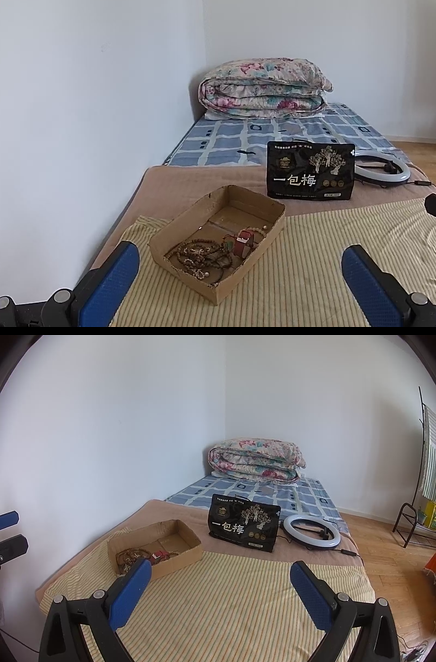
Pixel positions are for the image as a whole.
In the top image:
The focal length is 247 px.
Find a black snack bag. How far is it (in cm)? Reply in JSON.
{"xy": [311, 171], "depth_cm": 62.2}
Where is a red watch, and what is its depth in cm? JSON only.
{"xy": [245, 242], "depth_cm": 43.8}
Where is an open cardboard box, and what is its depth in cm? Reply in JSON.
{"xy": [257, 205], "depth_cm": 57.5}
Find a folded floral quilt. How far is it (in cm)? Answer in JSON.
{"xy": [263, 89], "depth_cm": 129.0}
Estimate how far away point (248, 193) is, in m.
0.578
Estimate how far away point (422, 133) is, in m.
1.775
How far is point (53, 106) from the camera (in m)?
0.358
